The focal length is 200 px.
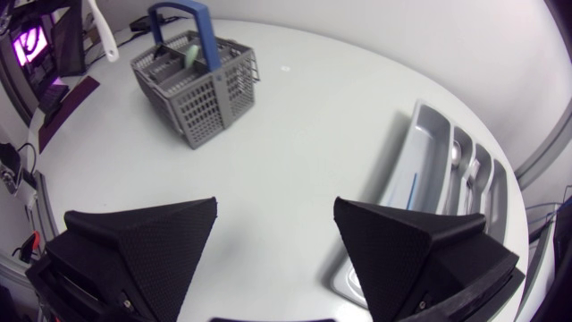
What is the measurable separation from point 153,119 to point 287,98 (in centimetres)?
27.9

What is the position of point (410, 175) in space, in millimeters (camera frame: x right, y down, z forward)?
(218, 41, 281)

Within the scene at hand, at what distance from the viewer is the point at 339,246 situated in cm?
22.6

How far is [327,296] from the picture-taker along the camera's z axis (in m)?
0.189

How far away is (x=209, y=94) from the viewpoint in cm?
26.7

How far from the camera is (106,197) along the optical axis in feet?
0.839

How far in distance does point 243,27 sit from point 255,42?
0.546 feet

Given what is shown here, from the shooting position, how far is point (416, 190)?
0.266 meters

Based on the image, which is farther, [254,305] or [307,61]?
[307,61]

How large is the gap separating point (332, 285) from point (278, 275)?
2.61 inches

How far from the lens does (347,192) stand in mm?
270

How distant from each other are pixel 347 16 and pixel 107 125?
2.404 ft

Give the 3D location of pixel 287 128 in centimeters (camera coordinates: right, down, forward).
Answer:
(1.6, -3.8, 34.0)

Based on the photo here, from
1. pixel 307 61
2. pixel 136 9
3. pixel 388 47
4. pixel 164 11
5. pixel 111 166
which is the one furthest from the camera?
pixel 136 9

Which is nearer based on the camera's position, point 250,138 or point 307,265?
point 307,265

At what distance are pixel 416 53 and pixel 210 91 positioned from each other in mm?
599

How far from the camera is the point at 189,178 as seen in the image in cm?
28.3

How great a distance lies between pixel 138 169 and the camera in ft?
0.952

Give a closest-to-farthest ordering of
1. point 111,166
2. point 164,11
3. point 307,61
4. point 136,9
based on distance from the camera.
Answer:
point 111,166 < point 307,61 < point 164,11 < point 136,9

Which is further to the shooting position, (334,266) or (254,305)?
(334,266)

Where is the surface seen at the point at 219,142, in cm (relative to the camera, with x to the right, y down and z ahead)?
(-9.5, -1.3, 32.3)

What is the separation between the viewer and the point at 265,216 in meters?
0.252

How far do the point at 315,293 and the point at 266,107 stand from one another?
312 mm
